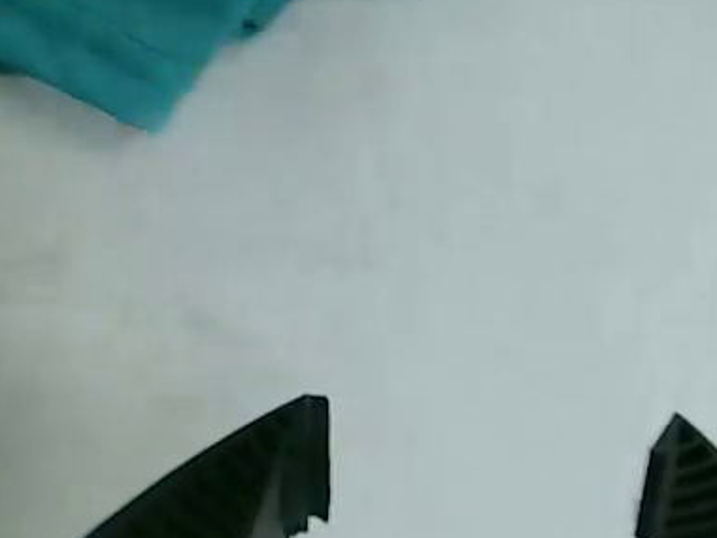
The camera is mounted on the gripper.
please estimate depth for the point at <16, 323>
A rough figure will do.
22 centimetres
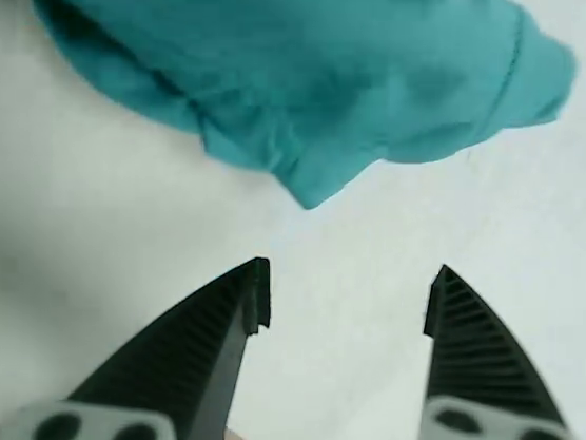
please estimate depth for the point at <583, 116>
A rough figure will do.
18 centimetres
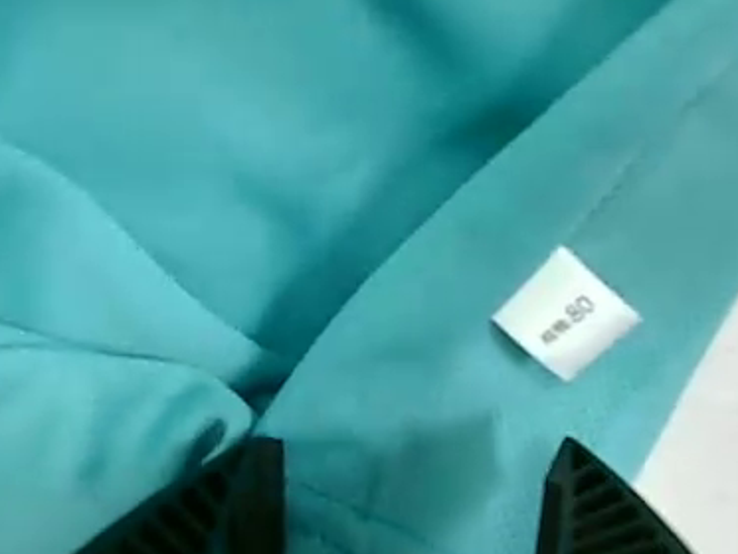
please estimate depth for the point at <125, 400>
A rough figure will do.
14 centimetres
